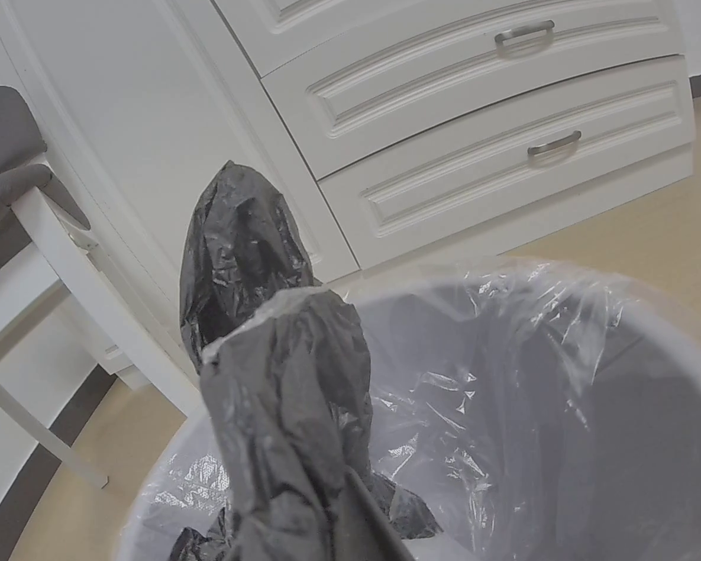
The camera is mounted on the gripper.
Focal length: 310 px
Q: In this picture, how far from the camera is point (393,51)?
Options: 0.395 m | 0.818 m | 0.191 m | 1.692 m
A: 0.395 m
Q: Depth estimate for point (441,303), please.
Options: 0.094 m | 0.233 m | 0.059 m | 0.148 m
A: 0.148 m
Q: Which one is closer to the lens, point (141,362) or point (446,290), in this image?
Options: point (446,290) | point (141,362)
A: point (446,290)
